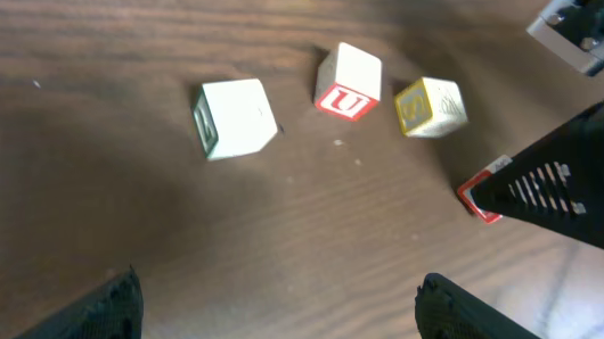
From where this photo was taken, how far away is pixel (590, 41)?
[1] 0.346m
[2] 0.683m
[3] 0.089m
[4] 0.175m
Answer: 4
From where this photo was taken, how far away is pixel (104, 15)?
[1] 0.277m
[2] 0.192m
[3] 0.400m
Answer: 2
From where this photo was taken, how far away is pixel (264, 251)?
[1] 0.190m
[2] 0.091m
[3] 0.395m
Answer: 1
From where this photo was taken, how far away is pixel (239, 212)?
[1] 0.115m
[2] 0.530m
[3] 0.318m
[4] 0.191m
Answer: 4
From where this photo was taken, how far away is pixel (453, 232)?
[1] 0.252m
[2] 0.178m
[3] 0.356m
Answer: 1
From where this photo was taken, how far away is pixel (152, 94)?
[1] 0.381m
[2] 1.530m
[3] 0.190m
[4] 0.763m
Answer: 3
